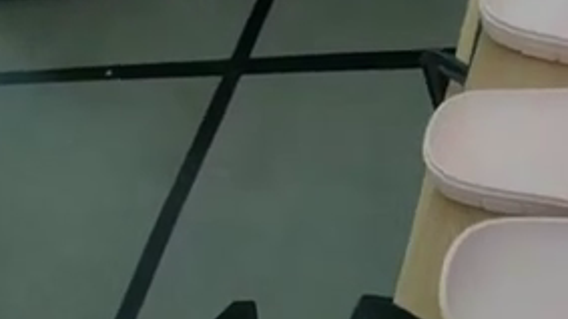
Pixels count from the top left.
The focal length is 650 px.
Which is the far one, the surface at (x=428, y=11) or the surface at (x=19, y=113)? surface at (x=19, y=113)
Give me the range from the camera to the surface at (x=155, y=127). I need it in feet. 6.9
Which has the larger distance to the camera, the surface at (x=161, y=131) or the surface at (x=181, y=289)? surface at (x=161, y=131)
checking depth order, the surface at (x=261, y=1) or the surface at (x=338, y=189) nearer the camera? surface at (x=338, y=189)
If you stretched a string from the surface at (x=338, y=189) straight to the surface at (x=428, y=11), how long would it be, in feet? 2.1
